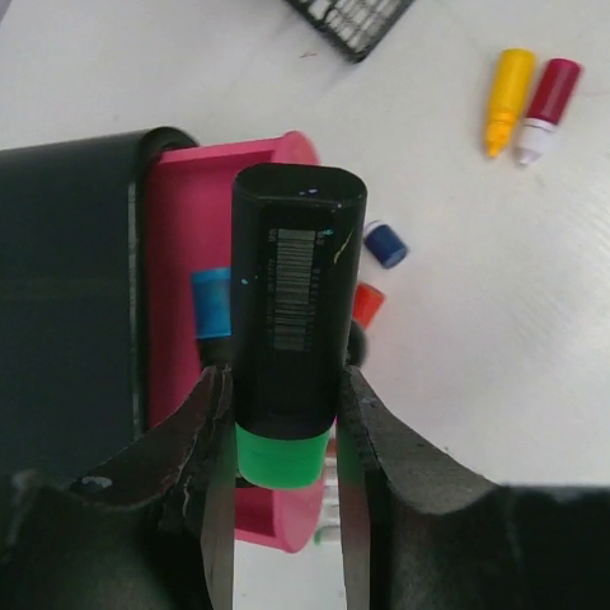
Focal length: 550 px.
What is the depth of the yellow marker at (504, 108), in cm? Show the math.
True size ~ 6.1 cm
Opposite edges: (493, 156), (520, 49)
Size in pixels = sqrt((520 - 493)**2 + (156 - 49)**2) = 110 px
Depth = focal length * true size / size in pixels = 550 * 6.1 / 110 = 30.5 cm
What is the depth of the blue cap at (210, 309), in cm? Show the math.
True size ~ 3.1 cm
Opposite edges: (210, 270), (210, 338)
Size in pixels = 338 - 270 = 68 px
Depth = focal length * true size / size in pixels = 550 * 3.1 / 68 = 25.1 cm
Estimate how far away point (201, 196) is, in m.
0.268
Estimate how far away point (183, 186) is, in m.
0.263
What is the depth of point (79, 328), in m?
0.250
